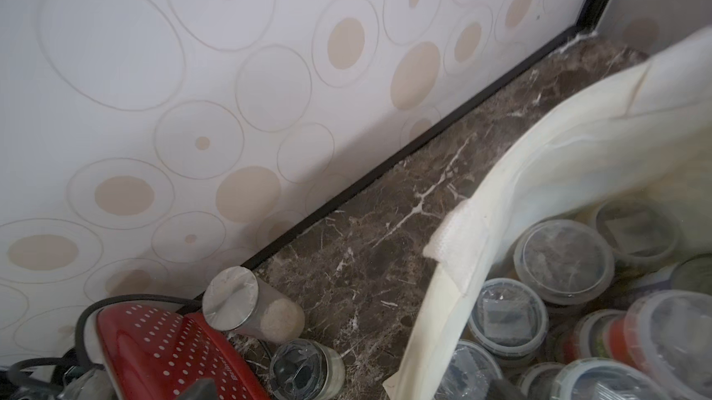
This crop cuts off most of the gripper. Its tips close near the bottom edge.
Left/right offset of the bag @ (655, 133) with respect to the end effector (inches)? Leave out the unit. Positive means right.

8.2

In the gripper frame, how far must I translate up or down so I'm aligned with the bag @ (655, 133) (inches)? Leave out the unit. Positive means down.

-2.4

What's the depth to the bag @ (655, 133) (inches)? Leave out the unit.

7.5

